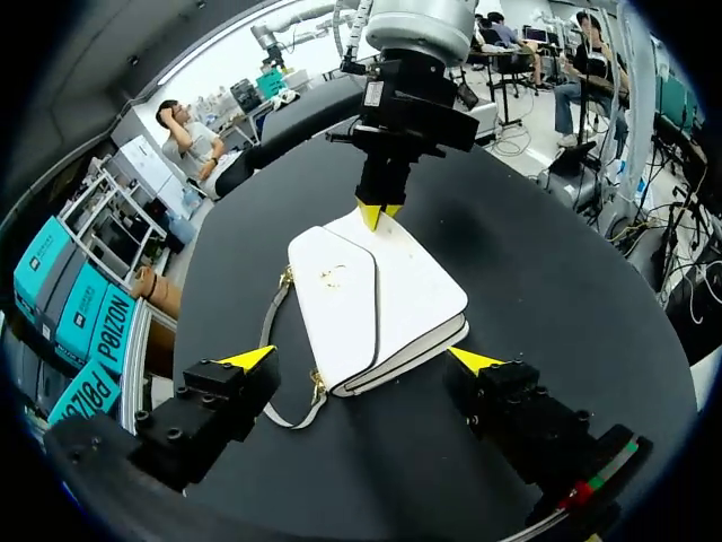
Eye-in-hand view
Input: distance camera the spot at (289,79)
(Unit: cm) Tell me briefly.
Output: The distance between the lens and the spot at (289,79) is 320.3 cm.
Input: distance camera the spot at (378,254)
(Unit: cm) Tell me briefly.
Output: The distance between the lens and the spot at (378,254) is 24.3 cm.
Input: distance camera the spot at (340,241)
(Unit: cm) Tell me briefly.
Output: The distance between the lens and the spot at (340,241) is 26.9 cm.
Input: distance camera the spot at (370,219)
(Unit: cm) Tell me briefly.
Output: The distance between the lens and the spot at (370,219) is 25.9 cm.
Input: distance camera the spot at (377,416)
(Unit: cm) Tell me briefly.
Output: The distance between the lens and the spot at (377,416) is 19.0 cm.
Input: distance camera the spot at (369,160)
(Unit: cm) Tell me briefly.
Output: The distance between the lens and the spot at (369,160) is 22.1 cm.
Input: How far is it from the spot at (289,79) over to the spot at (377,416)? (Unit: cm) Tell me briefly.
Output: A string stretched from the spot at (289,79) to the spot at (377,416) would measure 486.5 cm.
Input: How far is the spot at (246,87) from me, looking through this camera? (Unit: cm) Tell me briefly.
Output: Seen from the camera, the spot at (246,87) lies at a depth of 309.5 cm.
